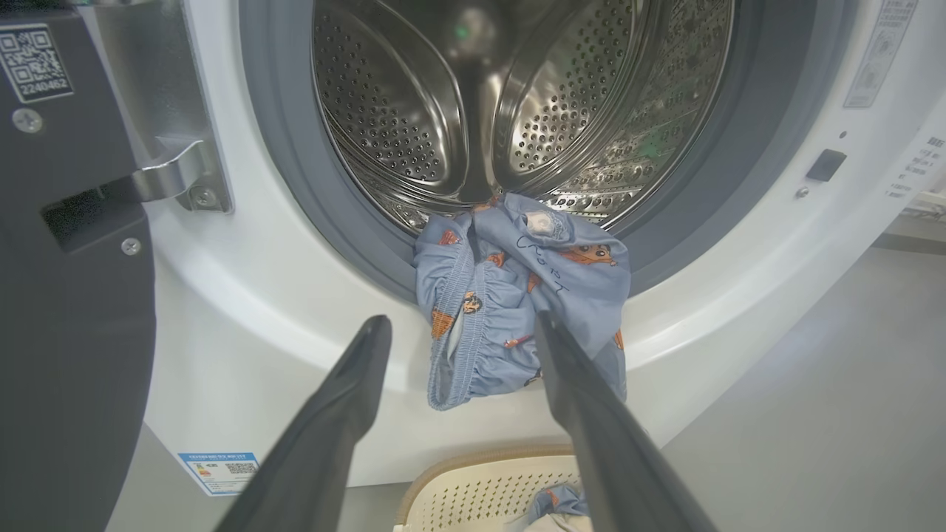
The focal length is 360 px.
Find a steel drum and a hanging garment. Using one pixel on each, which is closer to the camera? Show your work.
Steel drum: at (443, 97), depth ≈ 52.9 cm
Hanging garment: at (518, 295), depth ≈ 25.2 cm
Comparison: 25.2 < 52.9
Answer: hanging garment
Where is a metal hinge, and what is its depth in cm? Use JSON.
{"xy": [171, 178], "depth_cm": 16.1}
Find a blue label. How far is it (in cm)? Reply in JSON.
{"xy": [217, 469], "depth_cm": 32.5}
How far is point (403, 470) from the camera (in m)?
0.399
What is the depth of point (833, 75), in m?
0.208
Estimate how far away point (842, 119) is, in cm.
22.9
